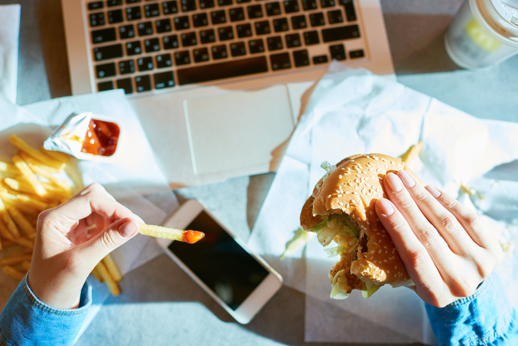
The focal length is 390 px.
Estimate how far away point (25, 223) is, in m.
0.368
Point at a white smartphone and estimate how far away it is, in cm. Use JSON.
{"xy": [221, 263], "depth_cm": 39.3}
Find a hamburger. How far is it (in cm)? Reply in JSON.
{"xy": [355, 224], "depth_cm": 30.8}
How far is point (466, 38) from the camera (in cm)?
38.3
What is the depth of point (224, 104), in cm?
39.1
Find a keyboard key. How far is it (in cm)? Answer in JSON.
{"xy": [222, 70], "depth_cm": 38.9}
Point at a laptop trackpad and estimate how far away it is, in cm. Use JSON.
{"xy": [238, 128], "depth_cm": 39.1}
